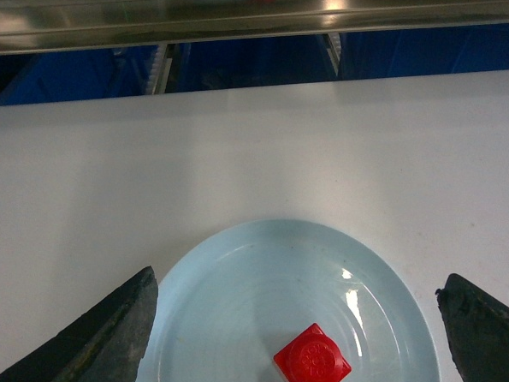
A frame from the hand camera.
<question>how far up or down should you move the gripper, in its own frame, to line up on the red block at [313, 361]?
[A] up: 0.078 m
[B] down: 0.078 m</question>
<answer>B</answer>
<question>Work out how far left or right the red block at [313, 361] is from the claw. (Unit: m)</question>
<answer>right: 0.013 m</answer>
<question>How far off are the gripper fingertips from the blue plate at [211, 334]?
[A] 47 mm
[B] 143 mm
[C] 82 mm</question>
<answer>B</answer>
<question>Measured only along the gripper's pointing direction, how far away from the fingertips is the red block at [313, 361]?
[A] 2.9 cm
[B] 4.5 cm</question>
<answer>A</answer>
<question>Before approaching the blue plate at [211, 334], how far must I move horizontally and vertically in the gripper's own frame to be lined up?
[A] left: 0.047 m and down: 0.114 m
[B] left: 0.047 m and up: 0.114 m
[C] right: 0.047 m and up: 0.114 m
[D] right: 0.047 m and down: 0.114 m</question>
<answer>A</answer>
